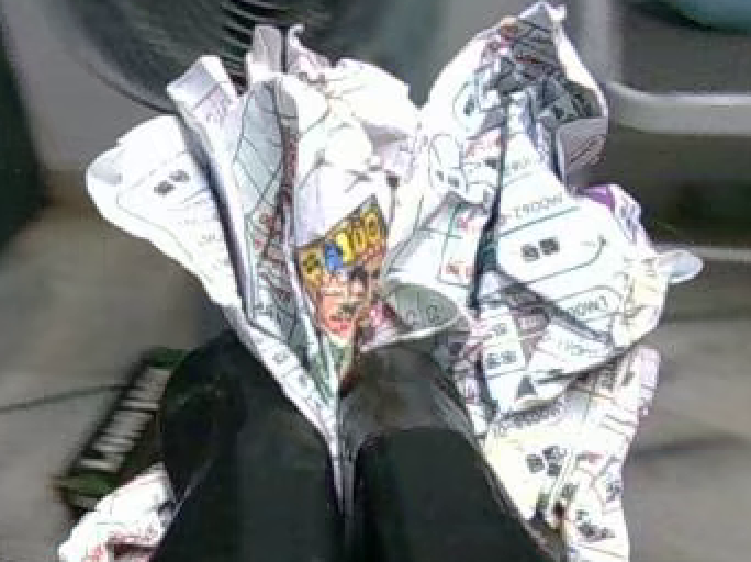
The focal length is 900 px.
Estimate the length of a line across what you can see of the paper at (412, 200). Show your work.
Actual size ≈ 6.9 cm
Edge pixels: (257, 32), (631, 437)
Size in the image = sqrt((631 - 257)^2 + (437 - 32)^2) = 551 px
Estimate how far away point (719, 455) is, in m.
0.984
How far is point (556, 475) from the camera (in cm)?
10.9
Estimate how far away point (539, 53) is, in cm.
10.7
